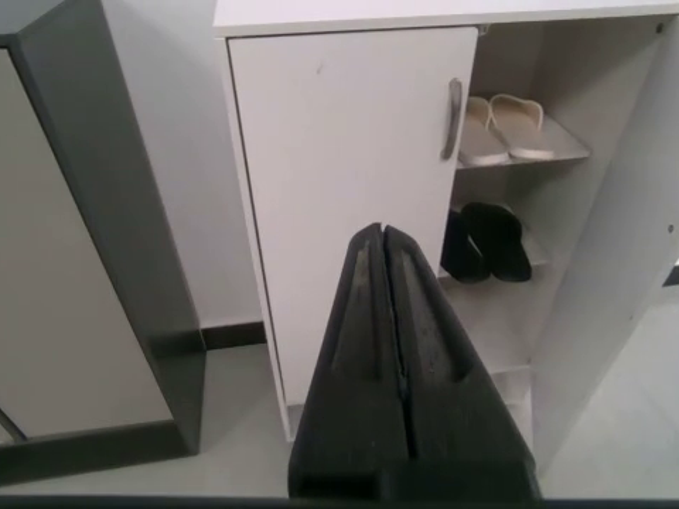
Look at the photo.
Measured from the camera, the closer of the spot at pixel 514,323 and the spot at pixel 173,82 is the spot at pixel 173,82.
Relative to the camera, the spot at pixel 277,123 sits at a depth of fifty-one centimetres.
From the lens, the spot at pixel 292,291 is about sixty-eight centimetres away.
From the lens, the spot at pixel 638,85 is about fifty-seven centimetres away.
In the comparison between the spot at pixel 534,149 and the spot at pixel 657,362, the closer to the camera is the spot at pixel 534,149.
